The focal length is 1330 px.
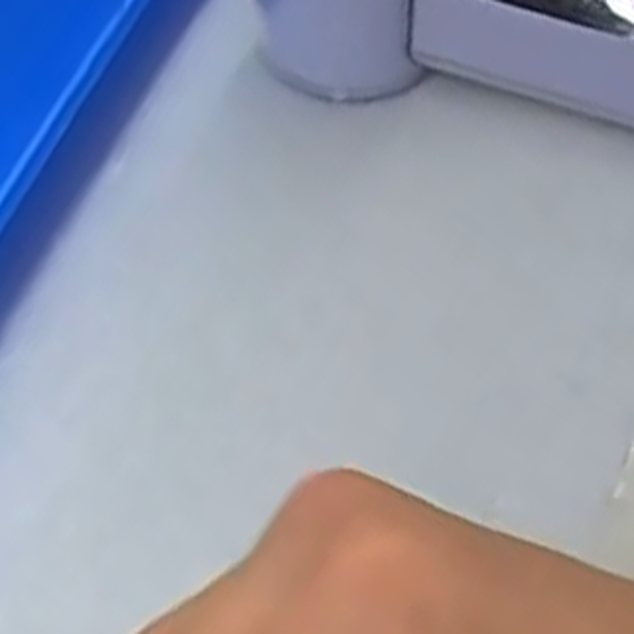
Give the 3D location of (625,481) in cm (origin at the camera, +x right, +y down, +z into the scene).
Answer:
(7.2, 3.8, 30.3)

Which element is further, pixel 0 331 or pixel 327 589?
pixel 0 331

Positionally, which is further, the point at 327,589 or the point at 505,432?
the point at 505,432

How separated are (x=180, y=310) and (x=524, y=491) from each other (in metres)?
0.11

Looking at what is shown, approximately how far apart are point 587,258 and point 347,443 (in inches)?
3.33

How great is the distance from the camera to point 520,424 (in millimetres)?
317

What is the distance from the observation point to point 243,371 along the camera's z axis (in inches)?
13.32

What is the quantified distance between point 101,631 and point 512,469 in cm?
10.1

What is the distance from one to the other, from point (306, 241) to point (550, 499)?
0.10 metres

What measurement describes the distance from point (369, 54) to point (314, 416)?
0.413 feet

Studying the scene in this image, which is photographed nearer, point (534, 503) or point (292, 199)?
point (534, 503)

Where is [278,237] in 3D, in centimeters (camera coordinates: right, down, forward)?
(-1.0, -2.1, 36.5)

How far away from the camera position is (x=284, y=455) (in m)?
0.32

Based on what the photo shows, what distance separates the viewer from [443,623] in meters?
0.19

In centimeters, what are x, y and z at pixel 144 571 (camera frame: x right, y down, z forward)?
(-3.9, 5.8, 30.5)

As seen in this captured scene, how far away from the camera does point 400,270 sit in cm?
34.8

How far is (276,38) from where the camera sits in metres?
0.41

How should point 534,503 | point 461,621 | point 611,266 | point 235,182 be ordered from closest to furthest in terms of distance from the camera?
point 461,621 < point 534,503 < point 611,266 < point 235,182

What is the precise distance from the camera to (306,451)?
32.0 cm

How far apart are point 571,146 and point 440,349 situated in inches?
3.25

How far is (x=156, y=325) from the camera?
352 mm

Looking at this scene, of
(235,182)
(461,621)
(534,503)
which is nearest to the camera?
(461,621)

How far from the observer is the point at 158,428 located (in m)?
0.33
